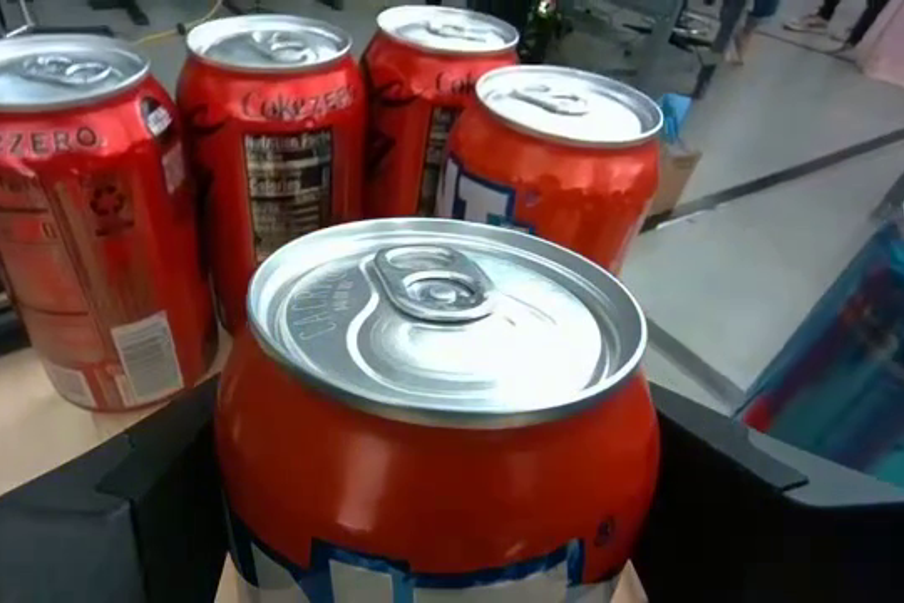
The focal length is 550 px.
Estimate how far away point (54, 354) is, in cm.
18.2
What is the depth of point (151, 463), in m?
0.066
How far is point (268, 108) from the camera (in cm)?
16.5
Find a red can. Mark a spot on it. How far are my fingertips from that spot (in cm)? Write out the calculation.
Where the fingertips would meet: pixel (430, 390), depth ≈ 10.9 cm
Red can: pixel (441, 386), depth ≈ 6.4 cm
Ahead = object depth - fingertip depth = 6.4 - 10.9 = -4.5 cm
Right of the fingertips ≈ -0.3 cm
Down from the fingertips ≈ -0.8 cm
Total distance = √(ahead² + right² + down²) = √((-4.5)² + (-0.3)² + (-0.8)²) = 4.6 cm
